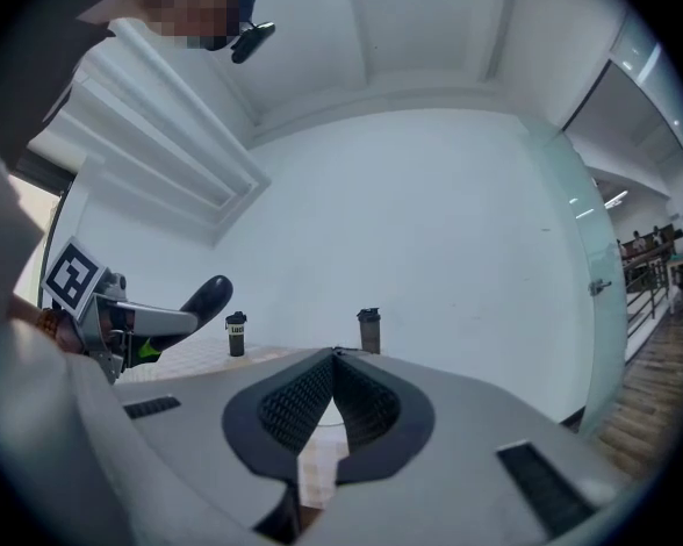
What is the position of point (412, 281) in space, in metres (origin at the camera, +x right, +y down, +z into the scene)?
(0.366, 0.047, 0.868)

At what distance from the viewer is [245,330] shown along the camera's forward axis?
1.02 meters

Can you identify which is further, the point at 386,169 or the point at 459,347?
the point at 386,169

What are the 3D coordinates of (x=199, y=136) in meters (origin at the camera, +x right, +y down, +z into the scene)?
(-0.825, -0.789, 0.661)

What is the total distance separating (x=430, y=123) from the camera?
975 mm

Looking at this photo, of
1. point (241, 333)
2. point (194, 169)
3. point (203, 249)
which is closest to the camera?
point (241, 333)

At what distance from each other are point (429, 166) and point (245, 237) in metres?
1.32

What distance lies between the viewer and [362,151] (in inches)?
40.95

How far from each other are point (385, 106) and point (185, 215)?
6.614 feet

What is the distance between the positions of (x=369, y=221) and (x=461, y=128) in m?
1.08

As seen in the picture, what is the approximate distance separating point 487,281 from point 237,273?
1520mm

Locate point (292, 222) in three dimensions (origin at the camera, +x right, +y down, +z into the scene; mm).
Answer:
(-315, -322, 1061)

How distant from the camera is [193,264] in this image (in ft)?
3.45

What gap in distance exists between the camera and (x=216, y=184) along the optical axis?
3.572 ft

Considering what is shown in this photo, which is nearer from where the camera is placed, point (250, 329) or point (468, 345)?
point (468, 345)

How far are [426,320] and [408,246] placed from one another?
0.39 metres

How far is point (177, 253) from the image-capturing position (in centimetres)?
94.1

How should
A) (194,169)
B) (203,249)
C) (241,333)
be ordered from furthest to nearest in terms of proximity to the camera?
(203,249) → (194,169) → (241,333)

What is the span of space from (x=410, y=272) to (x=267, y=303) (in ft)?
2.76

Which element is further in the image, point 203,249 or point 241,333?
point 203,249

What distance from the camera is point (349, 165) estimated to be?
104.4 cm

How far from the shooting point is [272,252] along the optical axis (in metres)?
1.06

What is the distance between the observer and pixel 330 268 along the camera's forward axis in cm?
96.6
